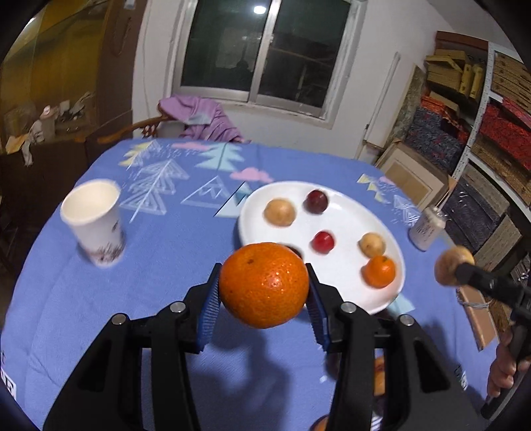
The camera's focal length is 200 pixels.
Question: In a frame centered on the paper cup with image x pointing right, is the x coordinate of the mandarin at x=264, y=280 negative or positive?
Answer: positive

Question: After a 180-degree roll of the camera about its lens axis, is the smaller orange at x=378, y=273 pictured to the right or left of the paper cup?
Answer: left

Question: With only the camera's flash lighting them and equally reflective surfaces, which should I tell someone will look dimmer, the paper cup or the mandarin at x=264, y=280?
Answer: the paper cup

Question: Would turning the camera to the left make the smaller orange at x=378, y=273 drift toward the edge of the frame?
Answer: yes

